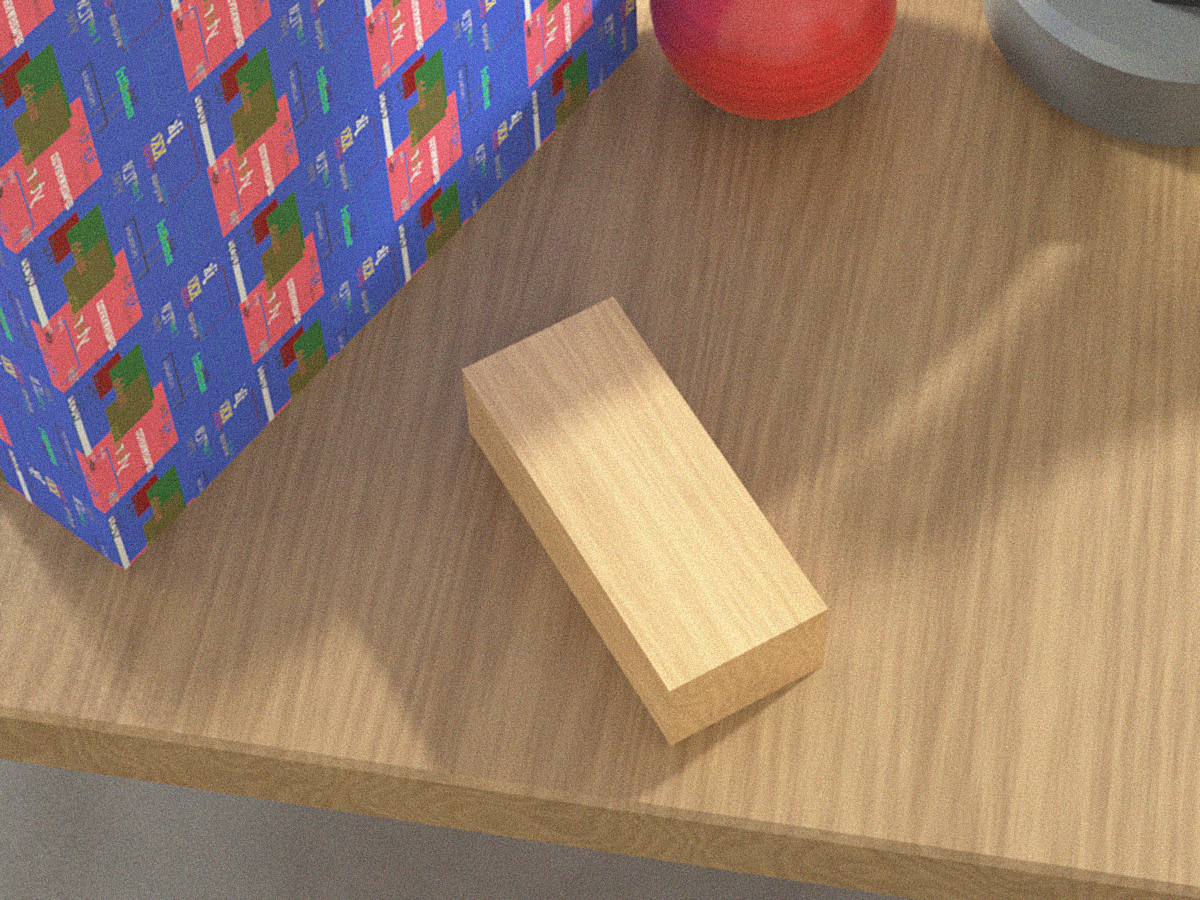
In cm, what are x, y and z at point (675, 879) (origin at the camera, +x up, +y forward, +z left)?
(-22.1, 153.3, -3.9)

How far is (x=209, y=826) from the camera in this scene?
1.56 metres

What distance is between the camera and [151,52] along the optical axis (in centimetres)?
63.0

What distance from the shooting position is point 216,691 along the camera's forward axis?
2.394 feet

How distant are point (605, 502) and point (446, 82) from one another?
0.12m

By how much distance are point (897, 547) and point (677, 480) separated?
0.204ft

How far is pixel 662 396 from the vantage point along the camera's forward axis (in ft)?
2.41

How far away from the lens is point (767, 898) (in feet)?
5.01

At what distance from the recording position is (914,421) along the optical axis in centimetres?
76.4

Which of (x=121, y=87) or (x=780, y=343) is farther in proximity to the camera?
(x=780, y=343)

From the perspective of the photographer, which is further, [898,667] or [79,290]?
[898,667]

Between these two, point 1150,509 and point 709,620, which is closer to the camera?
point 709,620

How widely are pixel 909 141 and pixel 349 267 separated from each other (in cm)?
16.1

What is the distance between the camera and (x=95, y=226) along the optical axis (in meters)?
0.65

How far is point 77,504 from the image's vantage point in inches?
28.84

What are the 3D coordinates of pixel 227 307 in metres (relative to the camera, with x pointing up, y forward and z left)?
(0.034, 0.717, 0.090)

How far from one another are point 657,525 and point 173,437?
12.1 centimetres

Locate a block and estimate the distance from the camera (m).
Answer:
[645,520], 0.718 m
